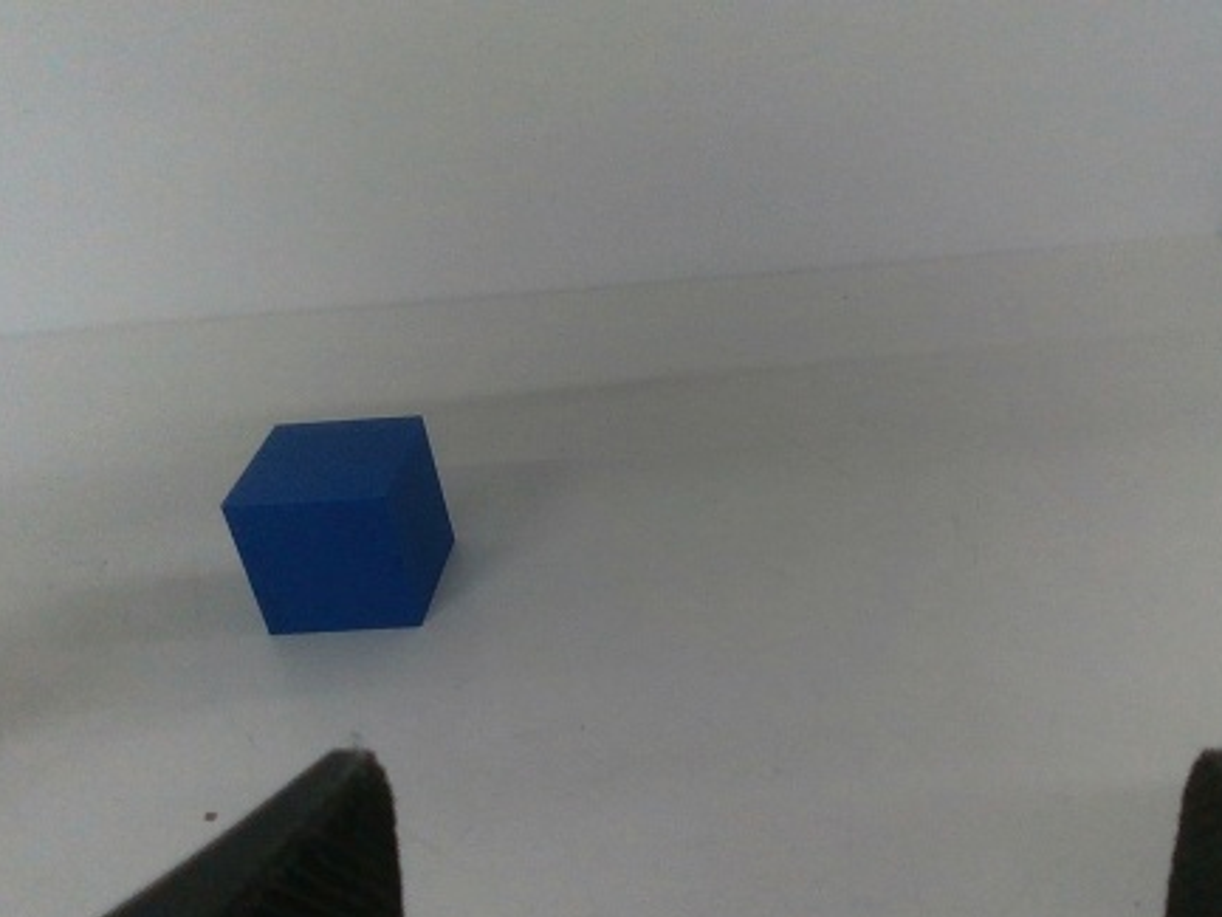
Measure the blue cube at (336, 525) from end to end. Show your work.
Actual size ≈ 7.1 cm
Edges: (233, 532), (448, 519)
Size in the image = √((448 - 233)² + (532 - 519)²) = 215 px
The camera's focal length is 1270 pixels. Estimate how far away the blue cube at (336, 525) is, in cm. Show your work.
Depth = focal length × actual size / size in the image = 1270 × 7.1 / 215 = 41.9 cm
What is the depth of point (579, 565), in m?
0.440
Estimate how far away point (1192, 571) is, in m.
0.404
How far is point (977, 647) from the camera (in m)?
0.382
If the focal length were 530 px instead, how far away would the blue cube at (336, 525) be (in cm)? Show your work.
Depth = focal length × actual size / size in the image = 530 × 7.1 / 215 = 17.5 cm
